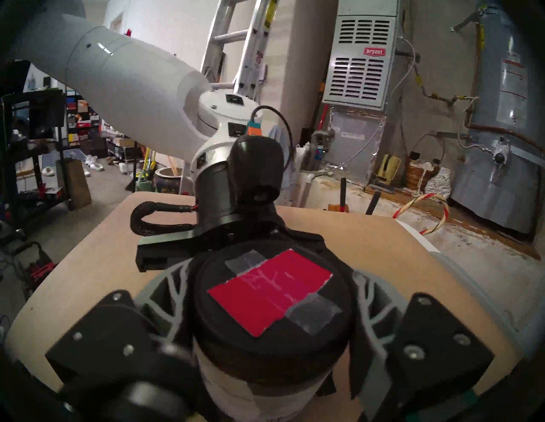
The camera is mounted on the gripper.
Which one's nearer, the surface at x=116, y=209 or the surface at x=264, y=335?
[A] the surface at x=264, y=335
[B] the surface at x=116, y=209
A
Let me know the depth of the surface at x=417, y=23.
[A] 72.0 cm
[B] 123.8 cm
B
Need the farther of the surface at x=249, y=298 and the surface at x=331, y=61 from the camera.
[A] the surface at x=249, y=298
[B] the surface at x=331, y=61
B
